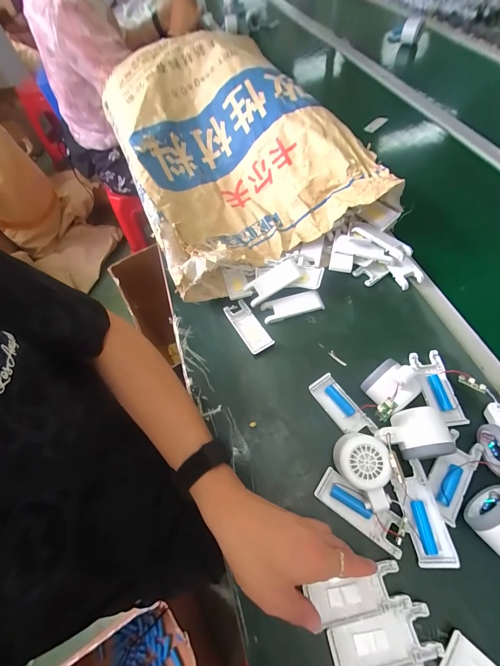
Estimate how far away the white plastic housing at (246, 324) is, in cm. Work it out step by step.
Edge pixels: (227, 306), (259, 353)
Physical size ≈ 9.4 cm
Apparent size = √((259 - 227)² + (353 - 306)²) = 57 px
Focal length ≈ 290 px
Depth = focal length × physical size / apparent size = 290 × 9.4 / 57 = 47.8 cm
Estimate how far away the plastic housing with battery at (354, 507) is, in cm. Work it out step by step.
Edge pixels: (317, 486), (402, 552)
Physical size ≈ 12.5 cm
Apparent size = √((402 - 317)² + (552 - 486)²) = 108 px
Depth = focal length × physical size / apparent size = 290 × 12.5 / 108 = 33.6 cm
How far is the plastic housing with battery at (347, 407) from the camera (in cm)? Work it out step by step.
Edge pixels: (322, 376), (374, 434)
Physical size ≈ 10.5 cm
Apparent size = √((374 - 322)² + (434 - 376)²) = 78 px
Depth = focal length × physical size / apparent size = 290 × 10.5 / 78 = 39.0 cm
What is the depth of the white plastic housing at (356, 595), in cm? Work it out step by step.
Edge pixels: (305, 596), (398, 567)
Physical size ≈ 10.4 cm
Apparent size = √((398 - 305)² + (596 - 567)²) = 97 px
Depth = focal length × physical size / apparent size = 290 × 10.4 / 97 = 31.1 cm
